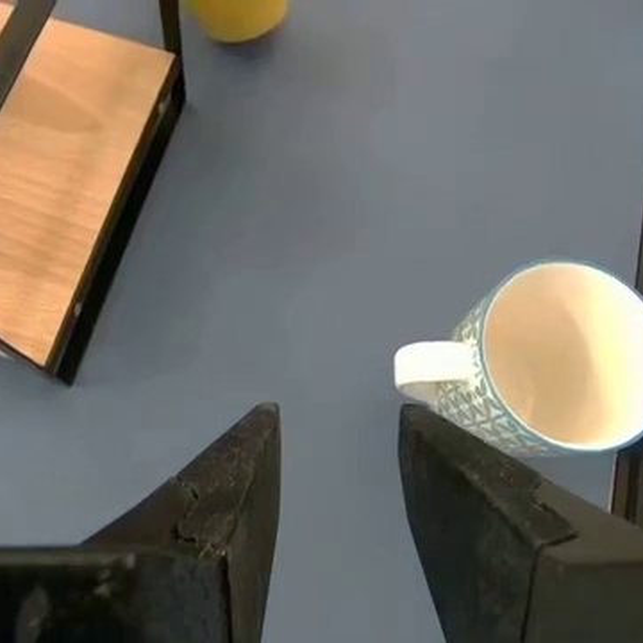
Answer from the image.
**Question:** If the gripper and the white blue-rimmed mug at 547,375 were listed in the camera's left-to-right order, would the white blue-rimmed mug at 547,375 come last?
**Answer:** Yes.

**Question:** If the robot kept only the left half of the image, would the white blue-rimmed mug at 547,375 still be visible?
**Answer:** No.

